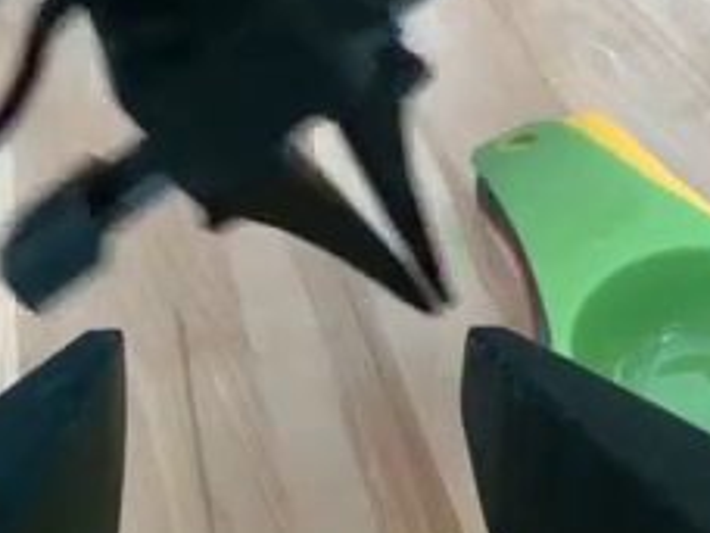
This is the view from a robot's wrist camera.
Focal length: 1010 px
[INFO] the spot at (235, 7) depth: 0.207 meters.
[INFO] line length the spot at (540, 197) to the spot at (235, 7): 0.114 meters.
[INFO] straight-line distance the spot at (98, 216) to the spot at (387, 91): 0.085 meters.
[INFO] the spot at (540, 197) depth from viewpoint: 0.286 meters.
[INFO] the spot at (94, 88) or the spot at (446, 528) farther away: The spot at (94, 88).
